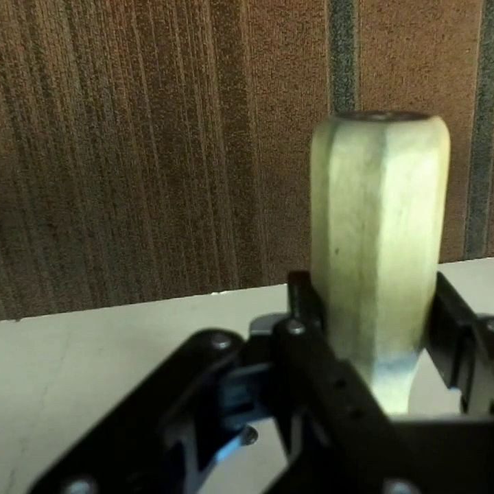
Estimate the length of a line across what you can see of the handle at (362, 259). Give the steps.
True span ≈ 3.5 cm
Edge pixels: (310, 255), (437, 266)
Span in pixels = √((437 − 310)² + (266 − 255)²) = 127 px
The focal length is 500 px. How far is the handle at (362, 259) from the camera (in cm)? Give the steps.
Distance from the camera = focal length × true span / span in pixels = 500 × 3.5 / 127 = 13.8 cm
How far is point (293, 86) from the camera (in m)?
0.938
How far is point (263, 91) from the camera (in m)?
0.928
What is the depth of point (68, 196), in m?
0.911
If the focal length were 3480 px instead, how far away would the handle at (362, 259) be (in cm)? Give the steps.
Distance from the camera = focal length × true span / span in pixels = 3480 × 3.5 / 127 = 95.9 cm
